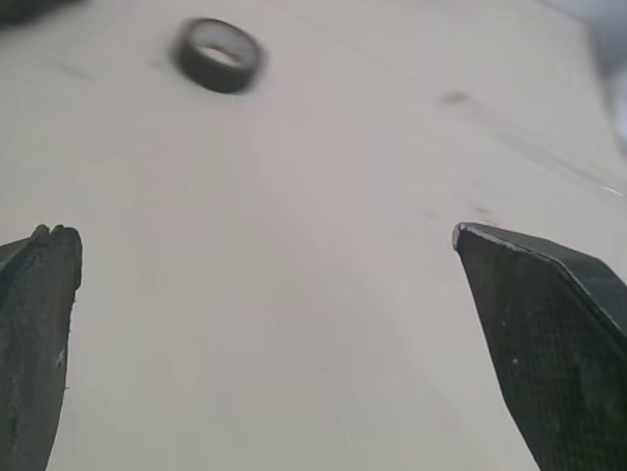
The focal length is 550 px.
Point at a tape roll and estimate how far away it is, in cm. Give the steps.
Pixel: (219, 56)
Endpoints: (179, 36), (257, 76)
Span in pixels = √((257 - 179)² + (76 - 36)²) = 88 px
True span ≈ 4.5 cm
Depth = focal length · true span / span in pixels = 550 · 4.5 / 88 = 28.1 cm
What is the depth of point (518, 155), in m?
0.372
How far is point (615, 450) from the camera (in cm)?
6.1
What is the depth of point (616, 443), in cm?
6.1
